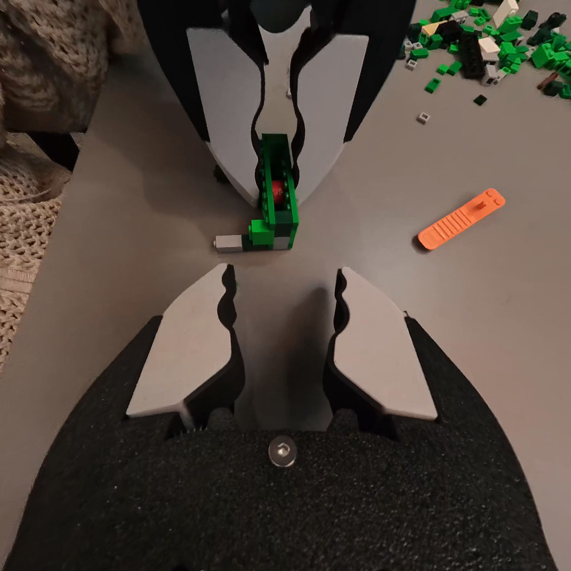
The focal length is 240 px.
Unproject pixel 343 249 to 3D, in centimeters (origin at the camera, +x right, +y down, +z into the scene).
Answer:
(4.0, -2.5, 16.6)

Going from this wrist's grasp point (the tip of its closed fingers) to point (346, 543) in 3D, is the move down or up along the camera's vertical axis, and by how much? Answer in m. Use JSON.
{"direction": "down", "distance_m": 0.051}

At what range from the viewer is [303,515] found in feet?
0.135

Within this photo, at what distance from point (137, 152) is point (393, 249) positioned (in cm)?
19.9

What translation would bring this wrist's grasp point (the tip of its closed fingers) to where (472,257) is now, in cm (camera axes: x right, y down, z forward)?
(13.3, -1.0, 2.8)

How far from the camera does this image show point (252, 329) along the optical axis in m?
0.146

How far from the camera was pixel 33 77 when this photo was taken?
7.65 inches

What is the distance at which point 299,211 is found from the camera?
17.3cm

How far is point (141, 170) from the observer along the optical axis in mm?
173

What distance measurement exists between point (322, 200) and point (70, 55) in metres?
0.216

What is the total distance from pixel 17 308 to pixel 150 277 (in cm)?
12.7

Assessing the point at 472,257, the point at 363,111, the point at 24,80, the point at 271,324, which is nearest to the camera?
the point at 363,111

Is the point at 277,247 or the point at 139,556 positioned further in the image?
the point at 277,247

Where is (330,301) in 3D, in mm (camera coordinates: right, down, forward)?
(29, 10, 154)

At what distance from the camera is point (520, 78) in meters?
0.233

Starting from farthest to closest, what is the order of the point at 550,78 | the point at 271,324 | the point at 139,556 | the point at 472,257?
1. the point at 550,78
2. the point at 472,257
3. the point at 271,324
4. the point at 139,556

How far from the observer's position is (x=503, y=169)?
0.648ft

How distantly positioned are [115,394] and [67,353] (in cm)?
10.5

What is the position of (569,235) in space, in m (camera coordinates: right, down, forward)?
(0.216, -0.038, 0.182)

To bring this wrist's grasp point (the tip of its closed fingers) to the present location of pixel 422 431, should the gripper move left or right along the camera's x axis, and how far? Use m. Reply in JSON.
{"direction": "right", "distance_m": 0.032}

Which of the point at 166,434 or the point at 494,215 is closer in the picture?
the point at 166,434

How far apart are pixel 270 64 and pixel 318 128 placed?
161 mm

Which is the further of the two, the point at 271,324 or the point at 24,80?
the point at 24,80

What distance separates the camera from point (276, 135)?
0.485ft

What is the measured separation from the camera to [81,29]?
170 millimetres

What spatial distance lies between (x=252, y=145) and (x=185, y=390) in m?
0.116

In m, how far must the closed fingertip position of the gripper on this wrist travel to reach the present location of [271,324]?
0.035
